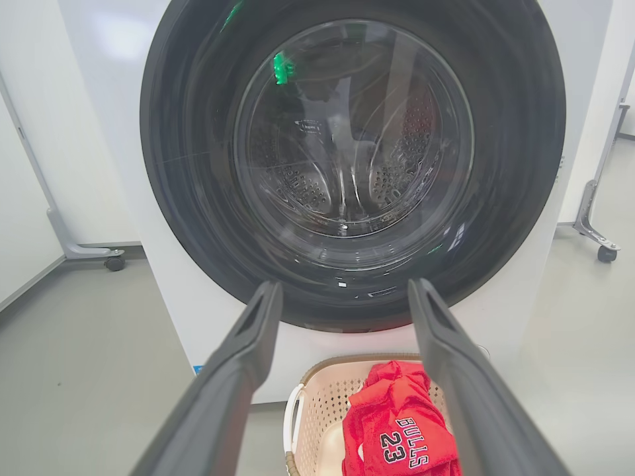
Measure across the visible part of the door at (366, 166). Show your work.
True span ~ 46.4 cm
Edge pixels: (146, 166), (557, 166)
Span in pixels = 557 - 146 = 411 px
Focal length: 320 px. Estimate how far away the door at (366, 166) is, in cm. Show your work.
Depth = focal length * true span / span in pixels = 320 * 46.4 / 411 = 36.1 cm
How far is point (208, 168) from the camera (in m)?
0.381
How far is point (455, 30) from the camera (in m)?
0.329
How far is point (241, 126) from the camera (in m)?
0.381
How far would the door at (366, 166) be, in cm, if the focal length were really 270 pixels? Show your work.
Depth = focal length * true span / span in pixels = 270 * 46.4 / 411 = 30.5 cm
